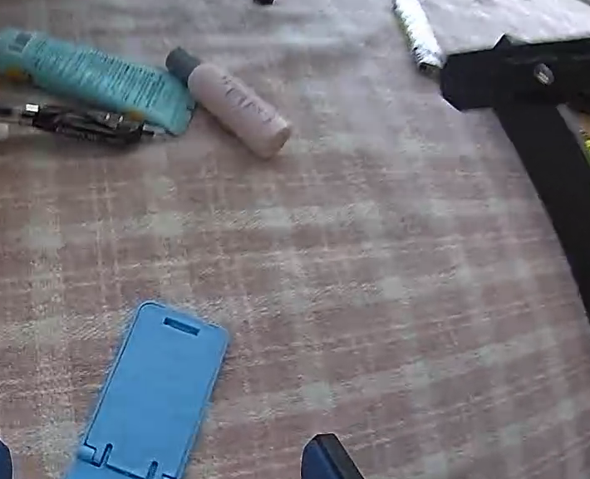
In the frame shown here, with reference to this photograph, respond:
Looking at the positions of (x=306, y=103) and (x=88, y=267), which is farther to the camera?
(x=306, y=103)

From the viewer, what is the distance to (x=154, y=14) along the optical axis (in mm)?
270

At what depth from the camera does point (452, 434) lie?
0.202 m

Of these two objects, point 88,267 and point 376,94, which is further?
point 376,94

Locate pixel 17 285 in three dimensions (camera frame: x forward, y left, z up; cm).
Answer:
(16.9, 10.2, -1.6)

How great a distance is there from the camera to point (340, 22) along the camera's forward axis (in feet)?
1.057

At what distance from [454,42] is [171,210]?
0.278 meters

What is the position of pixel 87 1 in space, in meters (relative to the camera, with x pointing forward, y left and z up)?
(0.261, 0.112, 0.145)

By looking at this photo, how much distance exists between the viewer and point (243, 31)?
28.3 centimetres

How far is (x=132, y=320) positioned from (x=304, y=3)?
0.250m

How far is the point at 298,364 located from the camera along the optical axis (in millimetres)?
192

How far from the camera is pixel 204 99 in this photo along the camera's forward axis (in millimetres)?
234

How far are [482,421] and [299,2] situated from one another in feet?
0.890

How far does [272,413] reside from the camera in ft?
0.588

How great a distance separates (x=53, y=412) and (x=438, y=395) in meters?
0.155

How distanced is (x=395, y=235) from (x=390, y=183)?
0.031m

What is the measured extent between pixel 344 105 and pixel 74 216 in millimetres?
158

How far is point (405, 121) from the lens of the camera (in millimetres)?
288

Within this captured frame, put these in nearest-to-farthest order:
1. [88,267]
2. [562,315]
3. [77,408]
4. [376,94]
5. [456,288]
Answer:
[77,408] < [88,267] < [456,288] < [562,315] < [376,94]

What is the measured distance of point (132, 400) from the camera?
160mm

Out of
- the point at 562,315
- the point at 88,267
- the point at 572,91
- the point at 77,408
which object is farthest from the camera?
the point at 562,315

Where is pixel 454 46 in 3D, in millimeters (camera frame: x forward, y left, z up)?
(363, -130, 148)

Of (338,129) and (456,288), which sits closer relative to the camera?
(456,288)
